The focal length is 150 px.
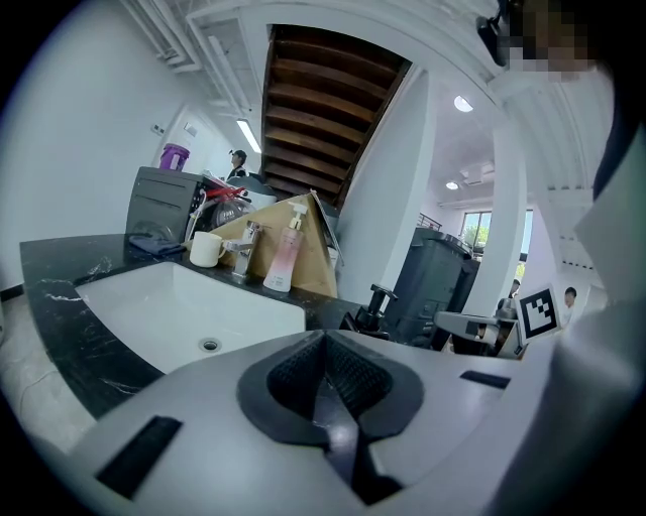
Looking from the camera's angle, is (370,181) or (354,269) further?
(370,181)

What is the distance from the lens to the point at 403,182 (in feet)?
2.680

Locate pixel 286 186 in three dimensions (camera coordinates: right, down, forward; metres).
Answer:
(-0.602, -1.142, 2.284)

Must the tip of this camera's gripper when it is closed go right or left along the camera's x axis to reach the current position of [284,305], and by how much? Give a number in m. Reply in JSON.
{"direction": "left", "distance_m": 0.109}

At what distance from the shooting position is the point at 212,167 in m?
2.380

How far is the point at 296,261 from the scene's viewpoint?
48.7 centimetres

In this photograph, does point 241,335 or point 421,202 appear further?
point 421,202

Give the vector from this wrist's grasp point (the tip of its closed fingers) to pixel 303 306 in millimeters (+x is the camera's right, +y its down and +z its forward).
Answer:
(-63, 80, 290)

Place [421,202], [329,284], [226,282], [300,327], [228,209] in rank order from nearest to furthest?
[300,327], [226,282], [329,284], [228,209], [421,202]

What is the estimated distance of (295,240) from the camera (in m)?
0.427

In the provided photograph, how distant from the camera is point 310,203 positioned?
440 millimetres

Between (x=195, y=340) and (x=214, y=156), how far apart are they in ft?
11.762

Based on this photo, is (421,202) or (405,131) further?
(405,131)

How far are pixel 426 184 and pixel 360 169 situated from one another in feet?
5.128

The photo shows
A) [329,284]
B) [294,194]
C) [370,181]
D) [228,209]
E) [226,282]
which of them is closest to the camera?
[226,282]

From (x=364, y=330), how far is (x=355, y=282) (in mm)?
877

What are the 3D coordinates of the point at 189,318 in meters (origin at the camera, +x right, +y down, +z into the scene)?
(-0.225, 0.103, 0.197)

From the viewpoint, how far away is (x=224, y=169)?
2781 millimetres

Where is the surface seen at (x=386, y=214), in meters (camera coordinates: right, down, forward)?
(0.410, -0.289, 0.943)

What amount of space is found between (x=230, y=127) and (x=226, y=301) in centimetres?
368.8

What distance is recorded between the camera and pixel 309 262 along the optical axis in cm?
49.7

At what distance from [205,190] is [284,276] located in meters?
0.599

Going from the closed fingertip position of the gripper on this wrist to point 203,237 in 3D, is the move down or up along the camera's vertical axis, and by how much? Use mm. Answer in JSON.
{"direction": "up", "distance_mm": 113}

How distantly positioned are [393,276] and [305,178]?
196.1cm

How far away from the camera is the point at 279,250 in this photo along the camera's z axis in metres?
0.421

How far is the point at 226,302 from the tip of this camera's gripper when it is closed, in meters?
0.294

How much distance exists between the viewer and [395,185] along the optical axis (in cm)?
91.4
